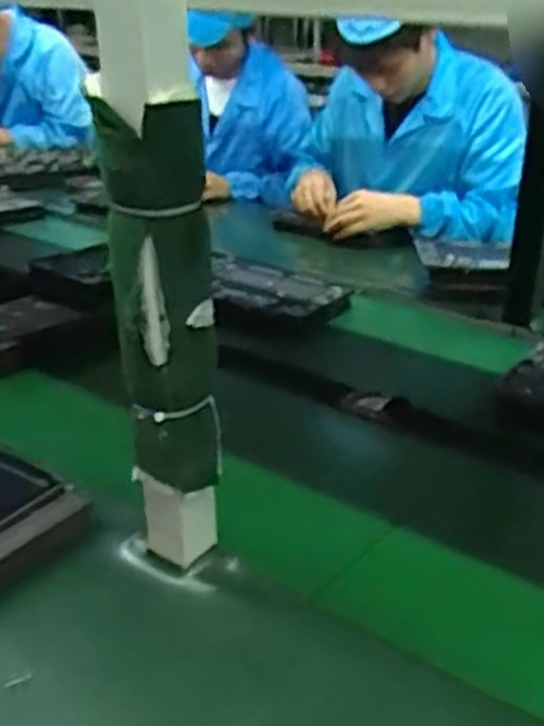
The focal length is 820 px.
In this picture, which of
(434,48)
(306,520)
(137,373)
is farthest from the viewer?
(434,48)

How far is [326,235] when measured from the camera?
156.9 cm

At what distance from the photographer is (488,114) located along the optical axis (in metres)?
1.562

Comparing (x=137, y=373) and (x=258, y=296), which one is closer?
(x=137, y=373)

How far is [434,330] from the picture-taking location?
122.2 cm

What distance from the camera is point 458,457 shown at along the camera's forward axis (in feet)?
2.916

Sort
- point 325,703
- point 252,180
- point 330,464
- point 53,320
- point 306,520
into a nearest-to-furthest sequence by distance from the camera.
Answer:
point 325,703, point 306,520, point 330,464, point 53,320, point 252,180

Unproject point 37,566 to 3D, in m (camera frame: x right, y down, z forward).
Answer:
(-0.190, 0.167, 0.665)

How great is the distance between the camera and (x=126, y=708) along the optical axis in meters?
0.527

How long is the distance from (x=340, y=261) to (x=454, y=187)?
0.900 ft

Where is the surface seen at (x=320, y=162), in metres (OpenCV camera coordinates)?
(0.110, -0.445, 1.864)

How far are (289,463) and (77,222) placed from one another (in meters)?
0.936

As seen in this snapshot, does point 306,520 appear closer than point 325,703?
No

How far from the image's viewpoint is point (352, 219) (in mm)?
1557

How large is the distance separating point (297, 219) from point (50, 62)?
104.4 cm

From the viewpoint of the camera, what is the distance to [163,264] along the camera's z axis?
1.803 ft

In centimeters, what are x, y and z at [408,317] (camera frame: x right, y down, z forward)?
(21.4, -7.0, 127.3)

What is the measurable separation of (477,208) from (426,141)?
0.173 metres

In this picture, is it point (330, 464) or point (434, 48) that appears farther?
point (434, 48)

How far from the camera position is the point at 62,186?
6.147ft

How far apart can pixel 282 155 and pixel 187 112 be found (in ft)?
4.704

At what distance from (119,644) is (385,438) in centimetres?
43.7

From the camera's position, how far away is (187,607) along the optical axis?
618 millimetres
